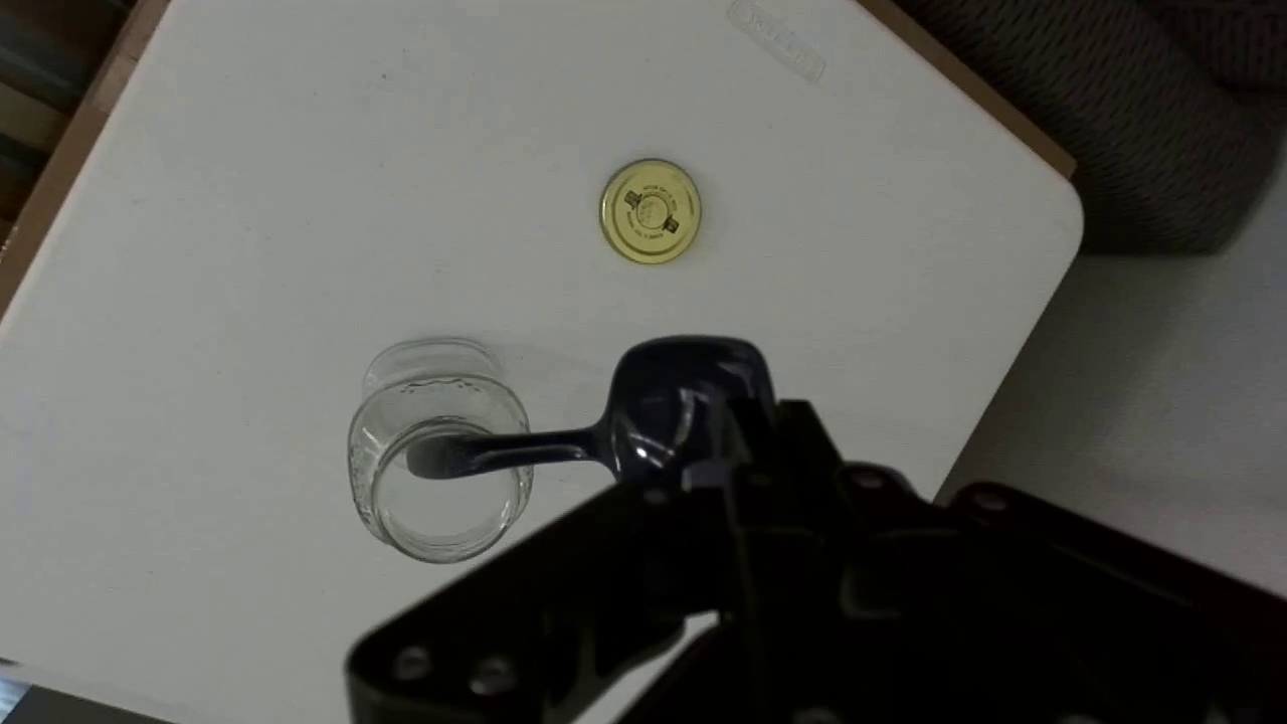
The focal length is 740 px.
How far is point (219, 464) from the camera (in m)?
0.439
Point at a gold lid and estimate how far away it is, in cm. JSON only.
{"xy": [650, 212], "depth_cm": 47.3}
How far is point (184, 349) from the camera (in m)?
0.421
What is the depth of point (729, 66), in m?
0.477
